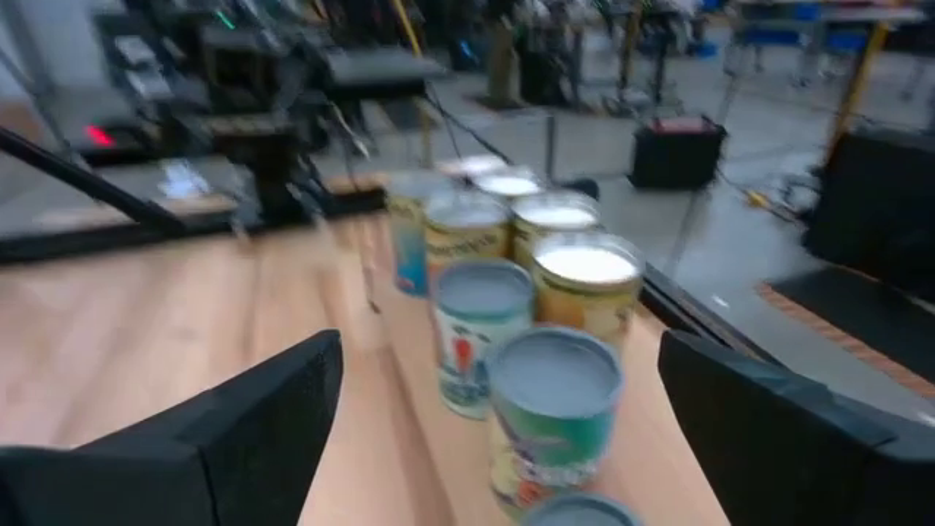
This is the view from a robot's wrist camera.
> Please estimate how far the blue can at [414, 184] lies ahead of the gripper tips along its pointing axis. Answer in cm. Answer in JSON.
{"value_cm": 31.0}
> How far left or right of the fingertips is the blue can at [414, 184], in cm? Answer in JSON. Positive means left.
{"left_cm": 5.4}
